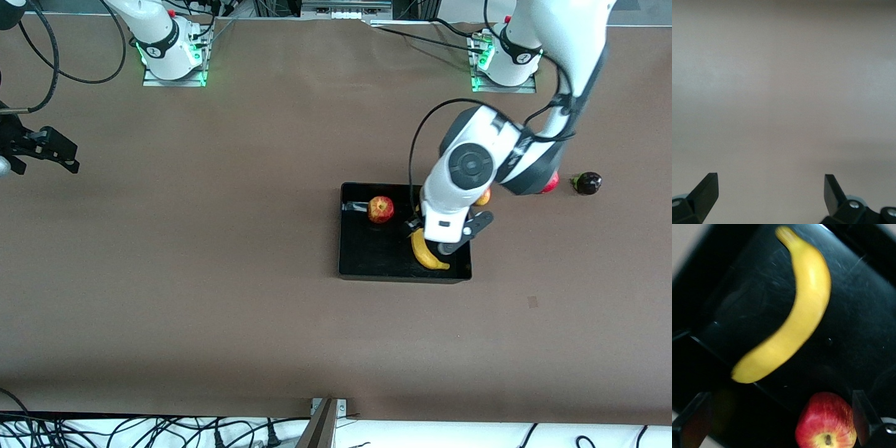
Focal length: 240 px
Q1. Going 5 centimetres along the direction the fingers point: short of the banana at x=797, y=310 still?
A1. Yes

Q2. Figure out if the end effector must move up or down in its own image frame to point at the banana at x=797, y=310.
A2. Up

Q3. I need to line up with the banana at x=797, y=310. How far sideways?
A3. 0.8 centimetres to the right

